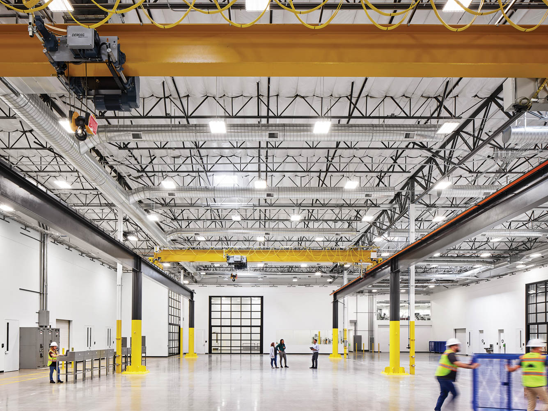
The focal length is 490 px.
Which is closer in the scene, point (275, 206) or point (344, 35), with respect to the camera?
point (344, 35)

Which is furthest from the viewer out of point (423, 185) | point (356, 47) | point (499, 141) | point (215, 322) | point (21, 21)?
point (215, 322)

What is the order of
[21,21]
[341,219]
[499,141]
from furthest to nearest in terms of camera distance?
[341,219] > [499,141] > [21,21]

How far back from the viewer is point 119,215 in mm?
25404

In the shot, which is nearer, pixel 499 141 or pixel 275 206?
pixel 499 141

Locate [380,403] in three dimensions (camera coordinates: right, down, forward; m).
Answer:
(3.13, 5.83, 14.65)

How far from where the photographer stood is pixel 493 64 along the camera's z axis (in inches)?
359

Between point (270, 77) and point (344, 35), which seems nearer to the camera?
point (344, 35)

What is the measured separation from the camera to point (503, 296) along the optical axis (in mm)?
44705

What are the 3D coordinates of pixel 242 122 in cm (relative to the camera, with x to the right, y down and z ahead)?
(-117, -311, 1854)

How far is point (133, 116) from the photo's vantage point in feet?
56.1

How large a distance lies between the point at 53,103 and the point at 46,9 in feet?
17.1

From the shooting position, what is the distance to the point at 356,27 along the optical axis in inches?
360

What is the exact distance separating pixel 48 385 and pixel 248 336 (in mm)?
35275

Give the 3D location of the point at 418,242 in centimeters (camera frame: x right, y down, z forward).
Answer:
(606, 156, 2086)

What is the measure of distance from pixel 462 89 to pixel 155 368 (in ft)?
77.5

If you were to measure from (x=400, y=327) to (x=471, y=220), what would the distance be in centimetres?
4756

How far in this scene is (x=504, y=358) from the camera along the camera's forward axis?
12.6 meters

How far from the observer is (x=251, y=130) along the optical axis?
1613 cm

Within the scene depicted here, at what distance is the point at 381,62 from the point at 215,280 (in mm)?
48528

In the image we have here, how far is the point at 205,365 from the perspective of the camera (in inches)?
1268

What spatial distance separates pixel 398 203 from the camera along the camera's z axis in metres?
27.4

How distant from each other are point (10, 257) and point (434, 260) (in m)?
30.3
